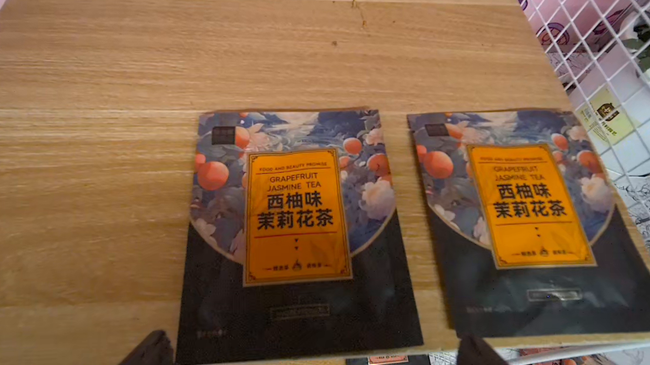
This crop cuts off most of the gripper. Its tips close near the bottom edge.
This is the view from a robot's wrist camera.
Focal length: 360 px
How much does the wrist need to advance for the fingertips to be even with the orange-label tea bag located at (296, 228)? Reply in plain English.
Ignoring sideways offset, the orange-label tea bag located at (296, 228) is ahead of the fingertips along the tool axis by 4.7 cm.
gripper axis vs the orange-label tea bag located at (296, 228): inside 2 cm?
Yes
